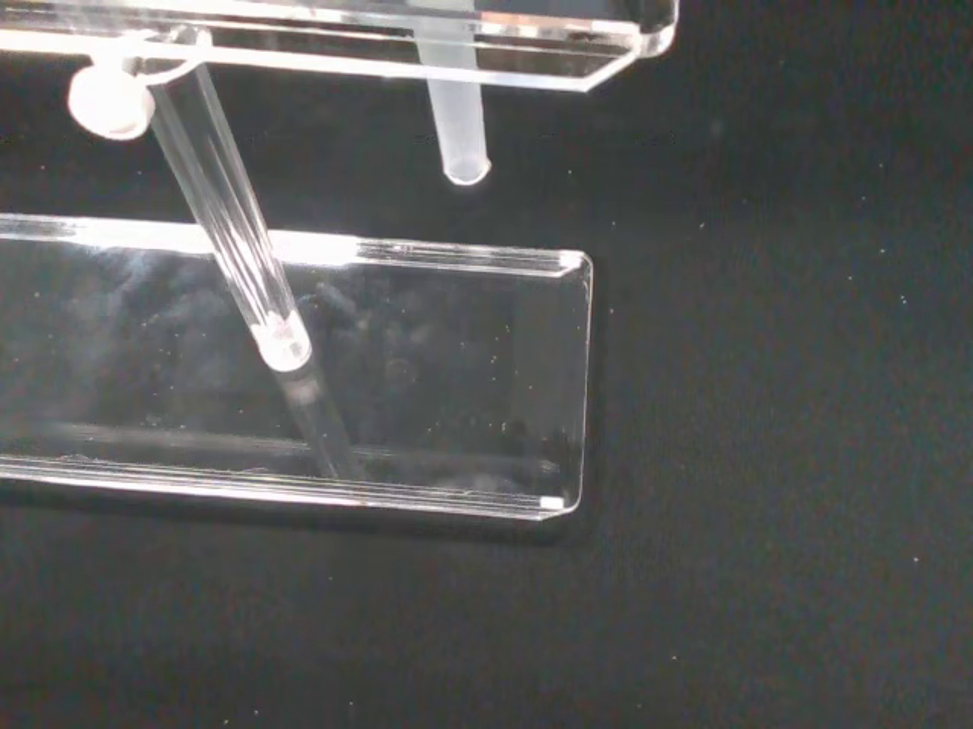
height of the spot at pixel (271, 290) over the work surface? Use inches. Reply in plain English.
It's 1.8 inches up.
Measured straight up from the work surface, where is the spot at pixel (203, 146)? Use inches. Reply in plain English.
It's 4.4 inches up.
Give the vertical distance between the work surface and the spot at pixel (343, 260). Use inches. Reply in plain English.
Its height is 0.0 inches.
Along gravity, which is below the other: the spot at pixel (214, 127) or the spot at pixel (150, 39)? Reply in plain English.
The spot at pixel (214, 127) is lower.
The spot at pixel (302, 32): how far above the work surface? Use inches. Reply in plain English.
It's 6.9 inches up.
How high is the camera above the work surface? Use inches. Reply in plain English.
It's 10.8 inches up.
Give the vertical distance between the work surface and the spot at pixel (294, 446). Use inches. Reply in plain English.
It's 0.0 inches up.
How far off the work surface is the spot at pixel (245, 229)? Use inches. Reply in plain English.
It's 3.0 inches up.
